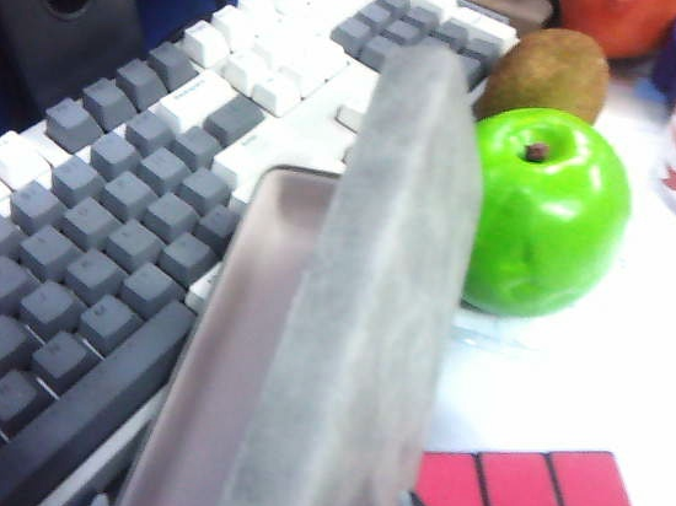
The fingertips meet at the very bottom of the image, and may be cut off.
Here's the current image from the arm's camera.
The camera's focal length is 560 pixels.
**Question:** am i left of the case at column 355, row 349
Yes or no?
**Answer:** Yes.

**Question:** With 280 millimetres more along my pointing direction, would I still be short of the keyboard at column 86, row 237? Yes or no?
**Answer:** No.

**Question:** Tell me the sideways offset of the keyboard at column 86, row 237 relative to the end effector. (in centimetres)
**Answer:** Left 7.3 centimetres.

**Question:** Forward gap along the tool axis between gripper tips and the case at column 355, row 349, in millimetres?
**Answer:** Roughly 17 millimetres.

